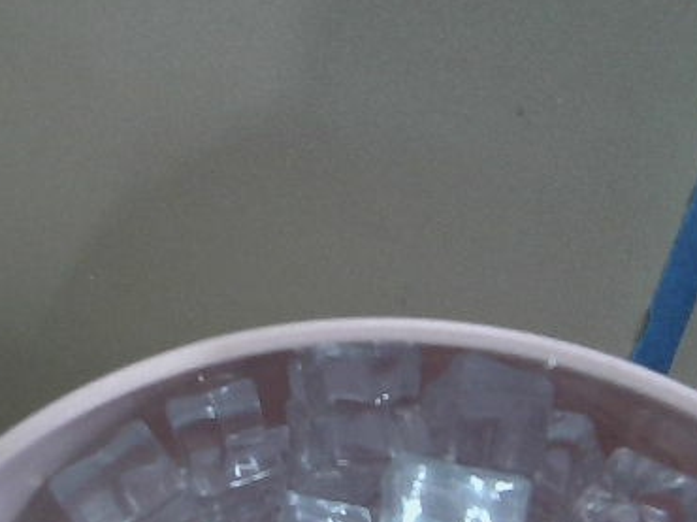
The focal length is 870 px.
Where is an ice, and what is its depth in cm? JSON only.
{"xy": [121, 481], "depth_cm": 18.5}
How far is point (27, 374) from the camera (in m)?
0.23
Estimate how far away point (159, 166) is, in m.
0.23
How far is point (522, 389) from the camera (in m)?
0.17
